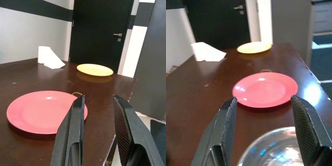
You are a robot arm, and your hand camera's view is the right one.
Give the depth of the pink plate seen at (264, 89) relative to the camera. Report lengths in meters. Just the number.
0.475
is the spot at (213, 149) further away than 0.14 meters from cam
no
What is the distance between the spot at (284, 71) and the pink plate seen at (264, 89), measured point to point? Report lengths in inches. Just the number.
5.7
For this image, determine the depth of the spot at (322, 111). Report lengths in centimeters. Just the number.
35.4
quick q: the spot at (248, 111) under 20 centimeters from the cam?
no
